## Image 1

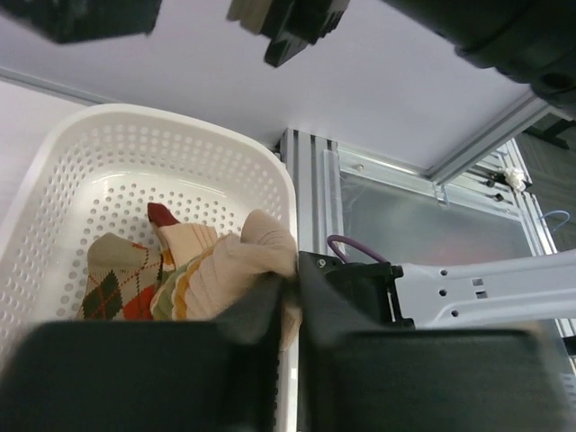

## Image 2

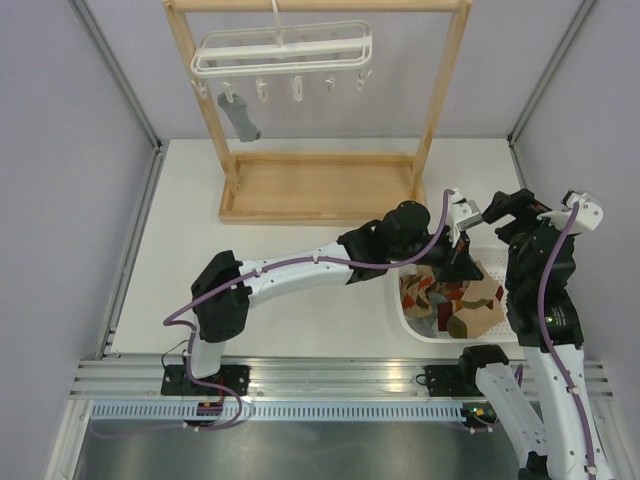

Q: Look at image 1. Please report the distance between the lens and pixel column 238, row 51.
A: 17.3 inches
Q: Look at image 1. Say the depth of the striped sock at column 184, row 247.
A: 13.9 inches
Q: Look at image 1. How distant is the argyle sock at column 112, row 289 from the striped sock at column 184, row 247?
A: 2.9 inches
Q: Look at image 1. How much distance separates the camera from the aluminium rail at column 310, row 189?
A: 20.2 inches
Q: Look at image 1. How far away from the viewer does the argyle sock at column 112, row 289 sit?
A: 12.5 inches
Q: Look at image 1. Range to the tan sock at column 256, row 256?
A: 5.4 inches
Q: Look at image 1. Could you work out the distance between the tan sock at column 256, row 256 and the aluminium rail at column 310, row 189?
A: 15.1 inches
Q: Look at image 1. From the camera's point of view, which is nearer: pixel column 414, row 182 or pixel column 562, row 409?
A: pixel column 562, row 409
